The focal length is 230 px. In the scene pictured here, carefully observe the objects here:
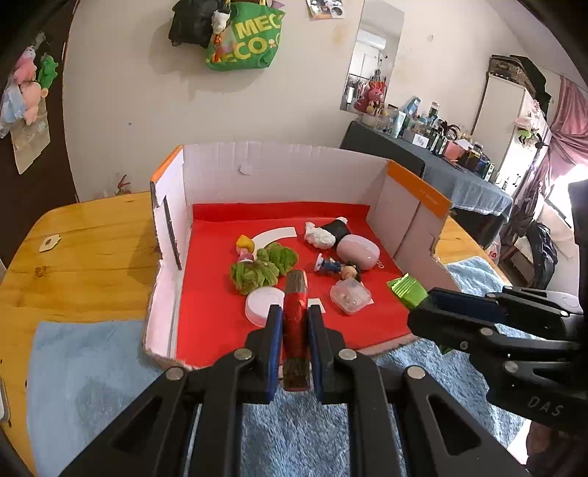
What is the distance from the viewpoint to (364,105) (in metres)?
1.095

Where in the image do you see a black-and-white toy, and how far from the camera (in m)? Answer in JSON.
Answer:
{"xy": [327, 233], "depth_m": 0.271}

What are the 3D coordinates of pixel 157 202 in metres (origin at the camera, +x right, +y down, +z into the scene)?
(-0.102, -0.039, 0.142)

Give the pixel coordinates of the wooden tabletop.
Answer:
(92, 257)

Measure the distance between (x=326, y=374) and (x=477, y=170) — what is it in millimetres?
1690

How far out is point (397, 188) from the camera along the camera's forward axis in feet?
0.892

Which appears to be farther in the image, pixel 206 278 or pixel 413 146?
pixel 413 146

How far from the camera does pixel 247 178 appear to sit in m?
0.262

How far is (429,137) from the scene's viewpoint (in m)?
1.063

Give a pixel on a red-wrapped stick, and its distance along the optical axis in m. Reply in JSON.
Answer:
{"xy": [295, 312], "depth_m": 0.118}

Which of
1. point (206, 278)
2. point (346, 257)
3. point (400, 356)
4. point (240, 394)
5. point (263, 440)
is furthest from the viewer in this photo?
point (346, 257)

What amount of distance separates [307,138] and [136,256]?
1239 mm

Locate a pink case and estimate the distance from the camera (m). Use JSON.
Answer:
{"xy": [358, 251], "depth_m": 0.247}

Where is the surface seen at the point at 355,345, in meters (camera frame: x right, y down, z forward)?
(0.052, 0.079, 0.180)

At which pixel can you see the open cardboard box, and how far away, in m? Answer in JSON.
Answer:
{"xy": [279, 173], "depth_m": 0.269}

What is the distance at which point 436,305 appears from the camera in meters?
0.124

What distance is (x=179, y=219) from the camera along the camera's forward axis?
22.0cm

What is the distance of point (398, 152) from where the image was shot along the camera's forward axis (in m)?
0.843

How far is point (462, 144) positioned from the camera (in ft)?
3.738

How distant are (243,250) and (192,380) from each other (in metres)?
0.175

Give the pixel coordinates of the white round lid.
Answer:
[263,306]

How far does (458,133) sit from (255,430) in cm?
198.7

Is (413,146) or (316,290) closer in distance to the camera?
(316,290)
